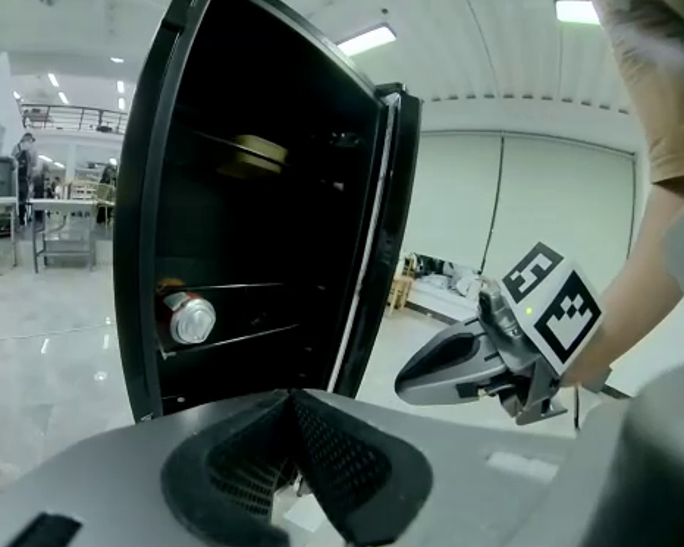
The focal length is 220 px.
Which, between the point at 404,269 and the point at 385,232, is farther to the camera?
the point at 404,269

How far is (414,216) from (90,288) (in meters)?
4.04

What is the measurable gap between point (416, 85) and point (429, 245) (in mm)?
2169

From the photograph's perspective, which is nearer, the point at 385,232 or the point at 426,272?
the point at 385,232

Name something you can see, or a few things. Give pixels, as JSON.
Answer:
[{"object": "shelf", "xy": [257, 288]}, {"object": "open fridge", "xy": [140, 267]}]

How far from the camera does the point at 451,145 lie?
9.431 feet

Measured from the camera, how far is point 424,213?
3.21 metres

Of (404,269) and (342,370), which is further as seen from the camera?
(404,269)

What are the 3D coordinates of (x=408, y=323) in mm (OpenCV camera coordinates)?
(782, 571, 2578)

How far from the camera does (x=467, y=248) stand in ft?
9.47

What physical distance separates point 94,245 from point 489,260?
488.8 centimetres

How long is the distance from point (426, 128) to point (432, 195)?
981 millimetres

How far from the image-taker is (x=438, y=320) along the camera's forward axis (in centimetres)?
293.5

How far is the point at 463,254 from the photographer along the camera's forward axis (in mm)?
2921

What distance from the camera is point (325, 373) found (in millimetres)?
461

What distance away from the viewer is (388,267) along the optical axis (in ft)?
1.33

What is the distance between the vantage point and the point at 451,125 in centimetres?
270.3

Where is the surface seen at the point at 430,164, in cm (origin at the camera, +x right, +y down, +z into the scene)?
(134.2, -156.6, 309.0)
